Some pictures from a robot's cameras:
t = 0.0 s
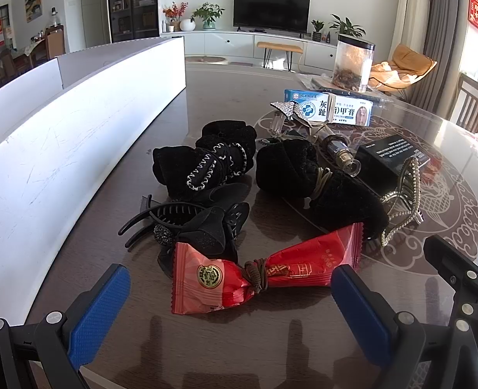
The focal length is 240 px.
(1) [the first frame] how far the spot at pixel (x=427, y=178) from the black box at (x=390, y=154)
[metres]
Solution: 0.103 meters.
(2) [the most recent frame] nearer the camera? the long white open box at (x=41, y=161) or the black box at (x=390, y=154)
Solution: The long white open box.
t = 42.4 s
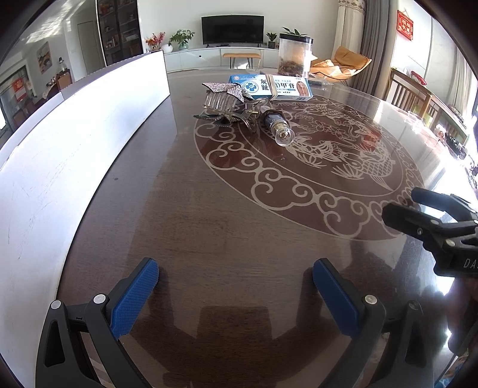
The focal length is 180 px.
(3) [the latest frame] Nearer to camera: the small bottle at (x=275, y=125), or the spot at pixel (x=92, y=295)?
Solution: The spot at pixel (x=92, y=295).
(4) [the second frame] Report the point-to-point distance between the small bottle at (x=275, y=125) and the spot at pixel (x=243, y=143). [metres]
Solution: 0.040 meters.
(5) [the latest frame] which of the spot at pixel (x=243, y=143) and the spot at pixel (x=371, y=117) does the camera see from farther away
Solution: The spot at pixel (x=371, y=117).
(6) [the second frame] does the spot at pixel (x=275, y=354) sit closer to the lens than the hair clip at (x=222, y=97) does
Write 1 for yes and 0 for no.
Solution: 1
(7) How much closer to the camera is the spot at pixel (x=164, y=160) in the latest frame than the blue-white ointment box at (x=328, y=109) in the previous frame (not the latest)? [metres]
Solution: 0.128 meters.
